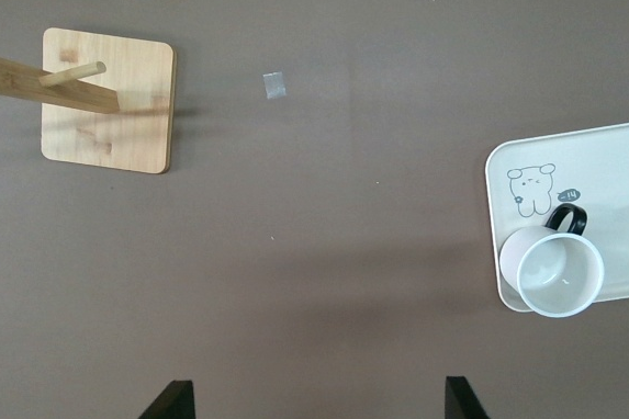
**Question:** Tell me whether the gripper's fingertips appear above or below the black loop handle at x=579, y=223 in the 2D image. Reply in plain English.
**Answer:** In the 2D image, the gripper's fingertips are below the black loop handle at x=579, y=223.

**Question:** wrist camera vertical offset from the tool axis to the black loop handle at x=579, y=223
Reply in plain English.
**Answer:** 4.0 cm up.

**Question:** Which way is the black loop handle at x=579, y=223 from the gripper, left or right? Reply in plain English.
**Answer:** Right!

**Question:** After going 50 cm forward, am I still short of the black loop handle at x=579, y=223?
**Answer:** Nope

